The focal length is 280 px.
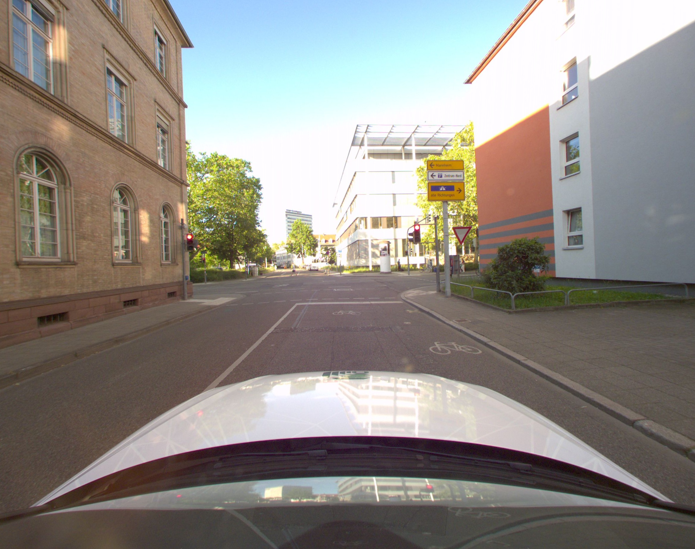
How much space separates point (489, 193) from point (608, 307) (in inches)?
398

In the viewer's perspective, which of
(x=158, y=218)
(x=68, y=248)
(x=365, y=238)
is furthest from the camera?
(x=365, y=238)

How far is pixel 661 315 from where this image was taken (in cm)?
636

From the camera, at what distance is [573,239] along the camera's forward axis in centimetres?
1149

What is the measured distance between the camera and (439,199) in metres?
11.1

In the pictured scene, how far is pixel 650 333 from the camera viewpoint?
519cm

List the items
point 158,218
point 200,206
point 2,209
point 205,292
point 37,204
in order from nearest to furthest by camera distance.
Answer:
point 2,209 → point 37,204 → point 158,218 → point 205,292 → point 200,206

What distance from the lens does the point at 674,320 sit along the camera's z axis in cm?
592

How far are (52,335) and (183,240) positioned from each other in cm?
766

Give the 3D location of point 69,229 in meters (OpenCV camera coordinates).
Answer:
(-7.62, -1.23, 7.60)

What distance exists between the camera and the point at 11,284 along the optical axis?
6107 mm

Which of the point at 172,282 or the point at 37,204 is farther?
the point at 172,282

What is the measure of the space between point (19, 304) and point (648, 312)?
46.5 ft

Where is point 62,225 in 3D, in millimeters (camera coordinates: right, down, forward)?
(-7712, -1324, 7503)

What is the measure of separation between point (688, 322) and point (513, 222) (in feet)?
30.7

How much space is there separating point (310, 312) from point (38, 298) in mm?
6730

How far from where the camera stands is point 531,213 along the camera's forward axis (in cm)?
1301

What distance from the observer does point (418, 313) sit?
8.86 metres

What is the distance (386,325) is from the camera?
23.9 feet

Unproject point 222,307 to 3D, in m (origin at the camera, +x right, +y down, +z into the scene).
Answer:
(-5.16, 1.35, 11.73)

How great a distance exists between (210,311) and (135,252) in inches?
139

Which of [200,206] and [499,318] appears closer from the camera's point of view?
[499,318]

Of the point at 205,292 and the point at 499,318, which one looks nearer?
the point at 499,318
